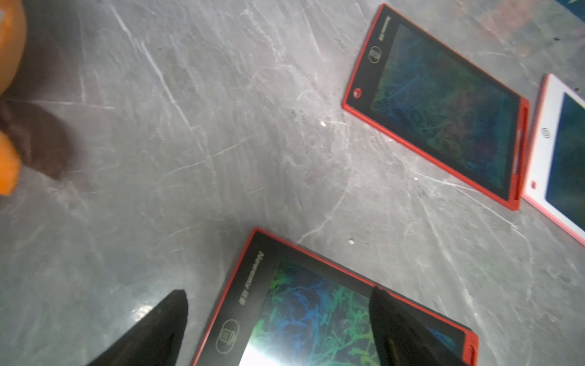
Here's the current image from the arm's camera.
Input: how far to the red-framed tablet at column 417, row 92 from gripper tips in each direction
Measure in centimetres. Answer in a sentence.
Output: The displacement from the fingertips to the red-framed tablet at column 417, row 92 in the end-effector frame is 14.6 centimetres right, 7.0 centimetres up and 18.0 centimetres forward.
